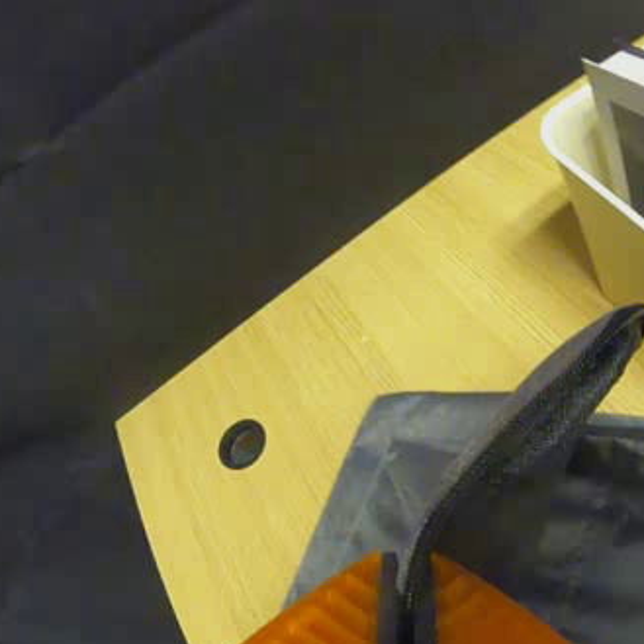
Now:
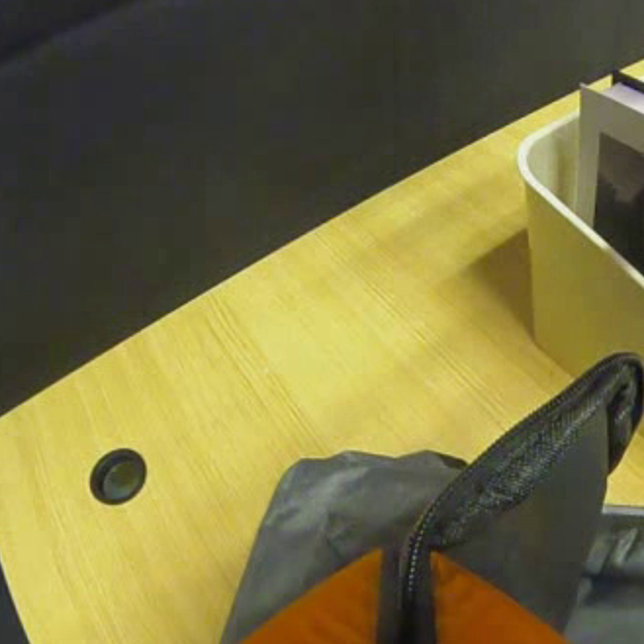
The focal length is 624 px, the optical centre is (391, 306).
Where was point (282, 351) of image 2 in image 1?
[379, 321]
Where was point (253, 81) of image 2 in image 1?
[310, 88]
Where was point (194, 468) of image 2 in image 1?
[305, 431]
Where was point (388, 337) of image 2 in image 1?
[469, 298]
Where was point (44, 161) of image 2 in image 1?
[140, 184]
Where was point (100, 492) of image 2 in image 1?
[228, 459]
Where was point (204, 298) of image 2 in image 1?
[309, 279]
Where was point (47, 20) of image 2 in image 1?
[112, 71]
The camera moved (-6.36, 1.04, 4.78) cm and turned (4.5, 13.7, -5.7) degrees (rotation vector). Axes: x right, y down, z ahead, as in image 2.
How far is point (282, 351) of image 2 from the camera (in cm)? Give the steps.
Match in image 1: (379, 321)
Lens distortion: too large to triangulate
Depth by eye: about 52.7 cm
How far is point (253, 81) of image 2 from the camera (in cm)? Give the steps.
Match in image 1: (310, 88)
Lens distortion: too large to triangulate
Depth by eye: about 44.0 cm
